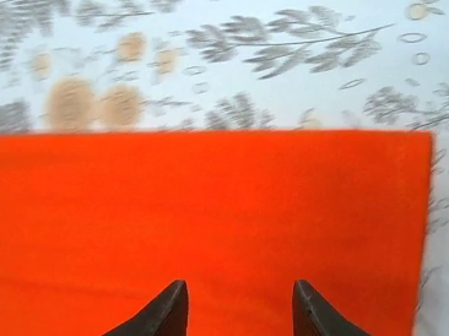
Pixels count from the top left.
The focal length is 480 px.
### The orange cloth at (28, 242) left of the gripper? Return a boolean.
true

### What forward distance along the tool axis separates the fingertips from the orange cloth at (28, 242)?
Looks like 4.5 inches.

